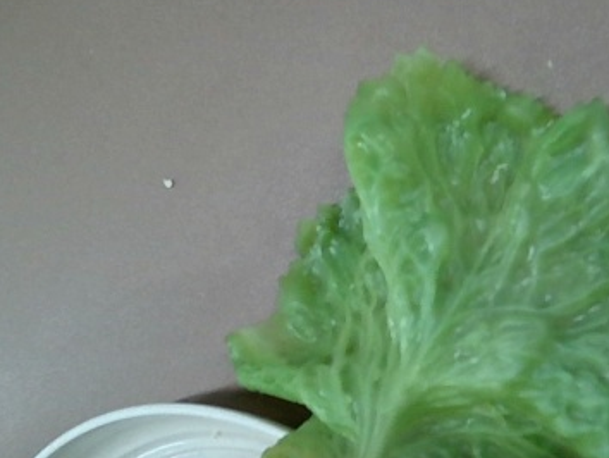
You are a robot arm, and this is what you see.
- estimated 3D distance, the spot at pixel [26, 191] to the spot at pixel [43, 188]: 0.01 meters
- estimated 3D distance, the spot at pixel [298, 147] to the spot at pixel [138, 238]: 0.07 meters
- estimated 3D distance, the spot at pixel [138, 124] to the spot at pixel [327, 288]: 0.10 meters
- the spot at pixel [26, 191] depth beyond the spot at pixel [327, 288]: 0.08 meters
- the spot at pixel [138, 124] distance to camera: 0.24 meters
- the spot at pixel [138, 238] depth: 0.24 meters
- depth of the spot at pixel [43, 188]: 0.26 meters
